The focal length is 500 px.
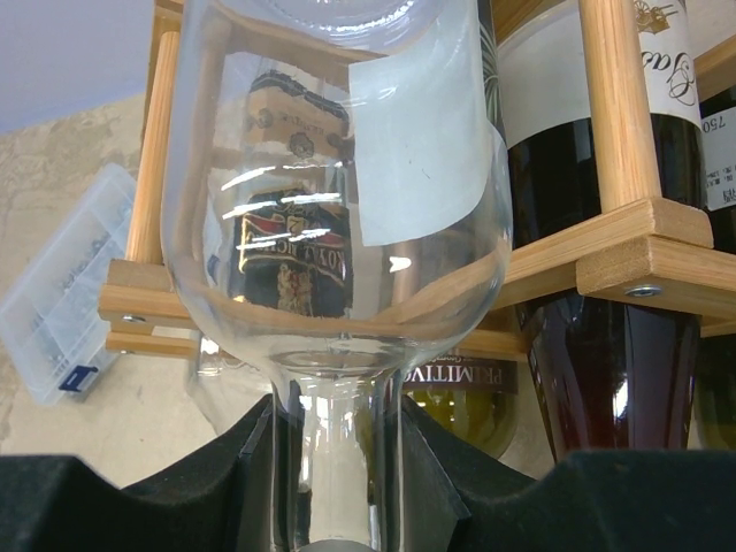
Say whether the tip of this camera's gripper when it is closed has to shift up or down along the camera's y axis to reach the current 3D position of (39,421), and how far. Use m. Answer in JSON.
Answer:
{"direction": "down", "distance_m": 0.106}

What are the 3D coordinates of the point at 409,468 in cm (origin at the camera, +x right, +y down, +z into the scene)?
(0.9, 4.1, 10.6)

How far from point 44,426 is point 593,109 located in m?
0.540

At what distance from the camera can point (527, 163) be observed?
193 millimetres

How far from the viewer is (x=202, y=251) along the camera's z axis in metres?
0.119

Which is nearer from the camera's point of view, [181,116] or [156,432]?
[181,116]

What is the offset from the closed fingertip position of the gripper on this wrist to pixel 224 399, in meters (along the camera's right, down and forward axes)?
(-0.049, 0.013, 0.055)

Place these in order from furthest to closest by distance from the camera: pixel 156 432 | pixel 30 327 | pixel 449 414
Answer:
pixel 30 327 > pixel 156 432 > pixel 449 414

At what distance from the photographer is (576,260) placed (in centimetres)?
12.2

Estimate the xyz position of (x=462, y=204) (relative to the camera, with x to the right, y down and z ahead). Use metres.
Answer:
(0.023, -0.018, 0.124)

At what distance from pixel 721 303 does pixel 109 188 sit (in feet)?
1.602

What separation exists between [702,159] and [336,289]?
152 mm

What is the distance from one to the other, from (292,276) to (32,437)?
49.8cm

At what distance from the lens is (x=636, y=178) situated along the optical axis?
0.118 meters

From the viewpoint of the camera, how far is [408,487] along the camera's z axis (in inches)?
4.19

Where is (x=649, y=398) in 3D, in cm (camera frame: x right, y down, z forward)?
(9.6, 4.2, 17.3)

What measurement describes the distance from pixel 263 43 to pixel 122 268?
8.5 centimetres

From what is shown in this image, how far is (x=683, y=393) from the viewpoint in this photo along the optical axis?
0.580 ft

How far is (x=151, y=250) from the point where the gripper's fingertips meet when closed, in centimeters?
8.2

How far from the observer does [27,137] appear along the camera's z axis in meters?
0.614

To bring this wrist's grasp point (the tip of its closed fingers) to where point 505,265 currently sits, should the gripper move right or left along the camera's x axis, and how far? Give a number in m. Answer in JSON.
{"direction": "right", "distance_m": 0.044}

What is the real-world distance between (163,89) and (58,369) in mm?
347

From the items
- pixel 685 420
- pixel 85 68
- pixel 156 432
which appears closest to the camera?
pixel 685 420

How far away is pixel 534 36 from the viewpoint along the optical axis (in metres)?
0.195

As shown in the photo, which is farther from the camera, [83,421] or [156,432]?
[83,421]

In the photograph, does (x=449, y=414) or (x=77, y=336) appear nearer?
(x=449, y=414)

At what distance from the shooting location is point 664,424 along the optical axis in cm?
17.3
